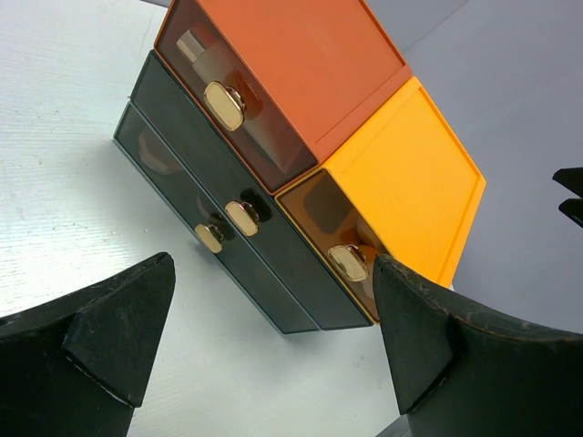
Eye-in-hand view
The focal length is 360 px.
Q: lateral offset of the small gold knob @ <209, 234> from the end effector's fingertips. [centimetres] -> left: 7.9 cm
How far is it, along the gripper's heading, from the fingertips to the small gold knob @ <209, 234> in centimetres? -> 16.1 cm
